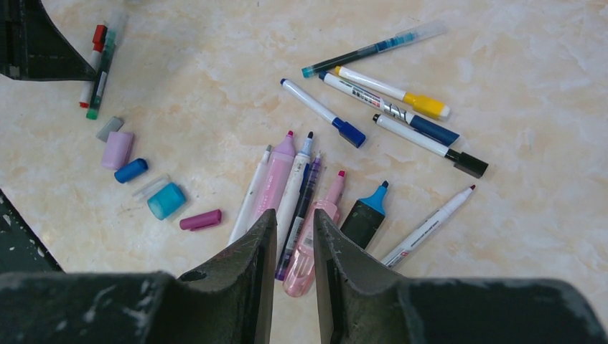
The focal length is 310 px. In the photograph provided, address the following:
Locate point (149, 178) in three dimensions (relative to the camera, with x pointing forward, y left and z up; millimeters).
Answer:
(331, 165, -7)

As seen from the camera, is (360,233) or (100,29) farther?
(100,29)

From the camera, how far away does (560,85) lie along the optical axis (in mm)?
269

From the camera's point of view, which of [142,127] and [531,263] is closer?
[531,263]

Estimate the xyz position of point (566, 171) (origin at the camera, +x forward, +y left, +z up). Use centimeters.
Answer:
(25.3, -21.6, 0.0)

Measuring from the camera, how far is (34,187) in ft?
1.177

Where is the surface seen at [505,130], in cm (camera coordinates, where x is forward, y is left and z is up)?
(27.0, -17.6, 3.7)

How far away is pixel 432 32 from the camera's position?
302mm

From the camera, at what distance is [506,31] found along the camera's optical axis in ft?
0.946

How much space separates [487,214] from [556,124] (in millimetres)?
99

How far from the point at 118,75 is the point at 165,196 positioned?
175mm

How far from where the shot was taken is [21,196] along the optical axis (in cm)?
36.0

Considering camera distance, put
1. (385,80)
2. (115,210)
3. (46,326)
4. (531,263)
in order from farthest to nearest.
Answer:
1. (115,210)
2. (385,80)
3. (531,263)
4. (46,326)

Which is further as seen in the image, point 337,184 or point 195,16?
point 195,16

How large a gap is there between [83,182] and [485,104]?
1.392 feet

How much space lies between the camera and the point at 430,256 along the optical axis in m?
0.260

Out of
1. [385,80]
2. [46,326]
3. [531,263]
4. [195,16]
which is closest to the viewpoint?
[46,326]

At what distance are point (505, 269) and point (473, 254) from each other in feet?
0.086

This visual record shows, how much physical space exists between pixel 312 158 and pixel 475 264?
0.166m

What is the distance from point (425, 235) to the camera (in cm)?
25.7

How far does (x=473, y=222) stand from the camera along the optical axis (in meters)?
0.259

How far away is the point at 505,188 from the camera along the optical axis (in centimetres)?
25.9

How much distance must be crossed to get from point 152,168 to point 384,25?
28.5cm
